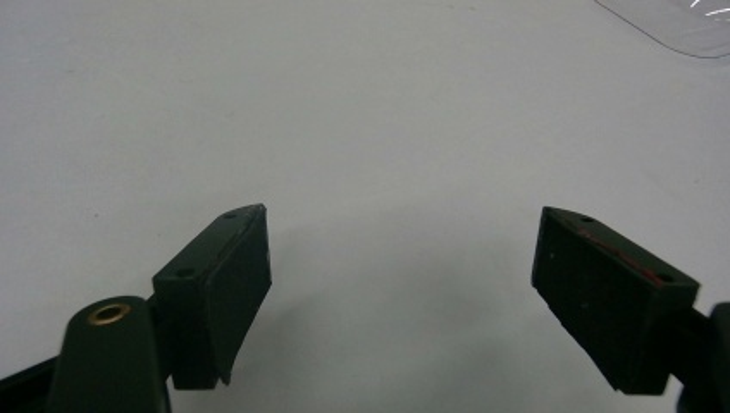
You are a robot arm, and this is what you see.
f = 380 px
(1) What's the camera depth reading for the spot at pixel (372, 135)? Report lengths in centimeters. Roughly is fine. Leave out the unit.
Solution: 16
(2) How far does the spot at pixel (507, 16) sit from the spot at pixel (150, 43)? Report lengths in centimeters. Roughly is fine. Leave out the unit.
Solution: 21
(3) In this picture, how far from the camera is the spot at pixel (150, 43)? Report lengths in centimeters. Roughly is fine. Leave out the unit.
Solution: 19
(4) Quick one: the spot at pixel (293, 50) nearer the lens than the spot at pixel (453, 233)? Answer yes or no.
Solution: No.
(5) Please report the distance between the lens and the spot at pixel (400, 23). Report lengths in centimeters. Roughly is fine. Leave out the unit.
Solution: 22
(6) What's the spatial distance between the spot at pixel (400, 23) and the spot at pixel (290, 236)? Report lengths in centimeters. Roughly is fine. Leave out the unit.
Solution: 15
